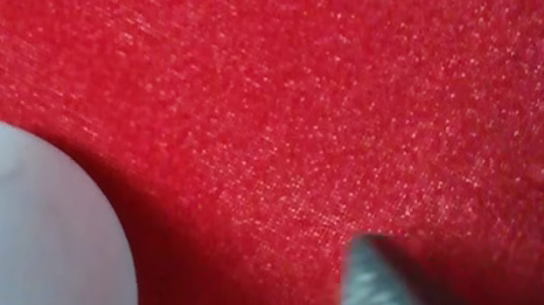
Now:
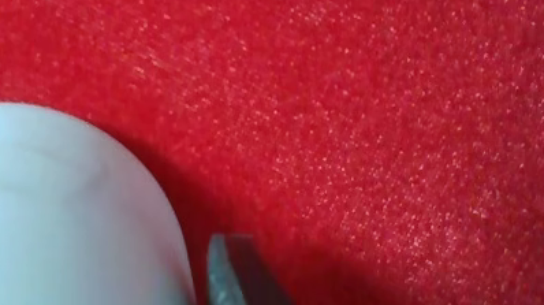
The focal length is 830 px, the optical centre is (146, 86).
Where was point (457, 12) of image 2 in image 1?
out of view
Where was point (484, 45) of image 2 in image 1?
[480, 10]
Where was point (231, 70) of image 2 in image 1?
[221, 36]
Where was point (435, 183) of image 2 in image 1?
[427, 152]
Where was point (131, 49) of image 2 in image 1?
[118, 14]
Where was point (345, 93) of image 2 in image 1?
[337, 59]
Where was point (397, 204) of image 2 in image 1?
[388, 173]
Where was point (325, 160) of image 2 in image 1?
[317, 128]
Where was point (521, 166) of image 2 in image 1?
[515, 133]
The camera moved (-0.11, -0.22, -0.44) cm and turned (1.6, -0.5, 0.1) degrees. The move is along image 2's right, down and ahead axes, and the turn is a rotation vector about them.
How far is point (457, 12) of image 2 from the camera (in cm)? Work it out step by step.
Same point in image 1: out of view, so can't triangulate
Depth ~ 16.2 cm
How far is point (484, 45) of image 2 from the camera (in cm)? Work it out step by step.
Same point in image 1: (480, 10)
Lens distortion: small
Without the rotation = (480, 10) rotated by (-1.6, 0.5, -0.1) degrees = (488, 33)
Disparity in y = 33 - 45 = -12 px
Pixels from centre = 33 - 86 = -53 px
Depth = (focal length * move down - pixels from centre * move ahead) / disparity = (830 * (-0.22) - (-53) * (-0.44)) / (-12) = (-182.6 - 23.32) / (-12) = -205.92 / (-12) = 17.2 cm
